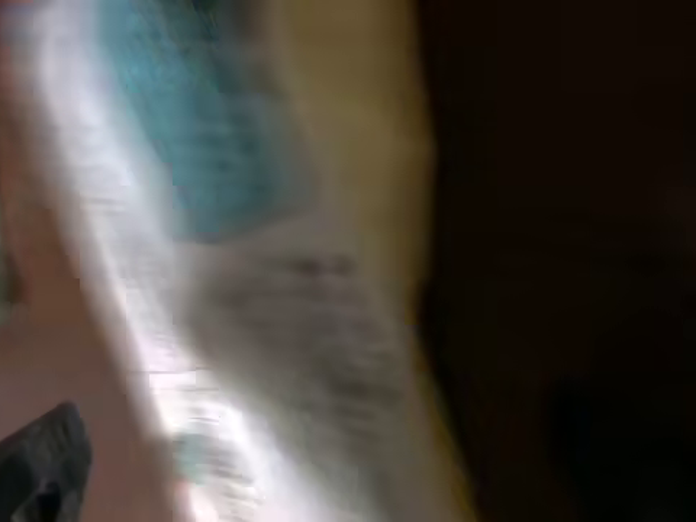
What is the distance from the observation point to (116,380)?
0.679 ft

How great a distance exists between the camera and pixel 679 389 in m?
0.089

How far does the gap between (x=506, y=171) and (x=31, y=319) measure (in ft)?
0.866

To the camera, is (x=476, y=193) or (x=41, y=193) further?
(x=41, y=193)

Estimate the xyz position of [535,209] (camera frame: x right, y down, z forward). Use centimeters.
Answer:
(3.6, -1.0, 9.5)

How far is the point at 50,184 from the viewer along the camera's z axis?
7.89 inches

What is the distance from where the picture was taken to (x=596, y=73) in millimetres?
85

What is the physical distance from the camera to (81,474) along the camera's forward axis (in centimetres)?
8.9

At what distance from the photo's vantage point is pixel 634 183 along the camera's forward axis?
86 millimetres

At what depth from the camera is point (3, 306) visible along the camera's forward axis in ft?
0.847

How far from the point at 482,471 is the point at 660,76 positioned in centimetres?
8.9

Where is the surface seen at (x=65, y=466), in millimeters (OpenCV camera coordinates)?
(-52, 38, 83)

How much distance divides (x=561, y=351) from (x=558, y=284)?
0.046 ft

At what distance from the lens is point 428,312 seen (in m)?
0.113

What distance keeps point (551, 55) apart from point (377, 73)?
3.4 centimetres

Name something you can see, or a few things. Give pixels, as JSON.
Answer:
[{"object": "bag", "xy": [239, 290]}]

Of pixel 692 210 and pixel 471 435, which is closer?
pixel 692 210

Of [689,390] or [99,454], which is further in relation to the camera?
[99,454]
